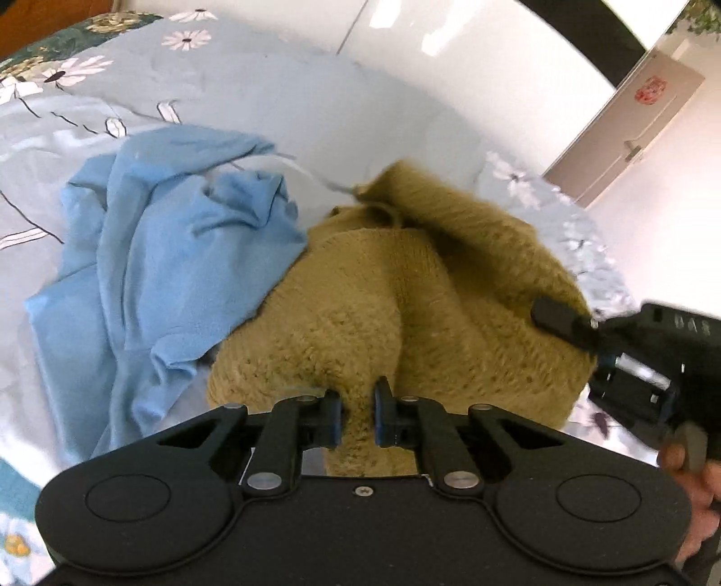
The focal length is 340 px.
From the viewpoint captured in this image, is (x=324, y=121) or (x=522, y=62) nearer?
(x=324, y=121)

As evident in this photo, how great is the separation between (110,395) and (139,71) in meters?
0.597

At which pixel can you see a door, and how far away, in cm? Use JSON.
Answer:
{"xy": [631, 131], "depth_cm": 173.6}

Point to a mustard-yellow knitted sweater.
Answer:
(405, 297)

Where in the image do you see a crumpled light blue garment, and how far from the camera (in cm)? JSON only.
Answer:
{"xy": [157, 252], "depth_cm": 20.7}

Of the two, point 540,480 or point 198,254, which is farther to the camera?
point 198,254

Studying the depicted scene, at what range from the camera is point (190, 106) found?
15.86 inches

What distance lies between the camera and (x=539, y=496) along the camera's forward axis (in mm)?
51

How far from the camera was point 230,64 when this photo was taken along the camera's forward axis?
1.733 feet

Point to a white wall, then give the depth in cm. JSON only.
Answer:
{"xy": [450, 45], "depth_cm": 93.2}

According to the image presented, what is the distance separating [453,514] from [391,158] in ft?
1.888

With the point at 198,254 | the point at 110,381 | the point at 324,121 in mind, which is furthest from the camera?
the point at 324,121

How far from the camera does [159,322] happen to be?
190mm

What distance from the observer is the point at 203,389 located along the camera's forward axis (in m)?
0.205

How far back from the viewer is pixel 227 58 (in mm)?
541

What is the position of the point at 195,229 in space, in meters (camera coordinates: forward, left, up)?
(0.218, 0.125, 0.053)

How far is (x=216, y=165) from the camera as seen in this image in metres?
0.320

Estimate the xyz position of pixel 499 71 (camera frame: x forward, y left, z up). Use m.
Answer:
(0.986, -0.505, 0.878)

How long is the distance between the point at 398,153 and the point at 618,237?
2.127m

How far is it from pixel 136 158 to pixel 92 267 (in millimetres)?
145

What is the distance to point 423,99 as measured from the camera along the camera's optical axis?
34.94 inches
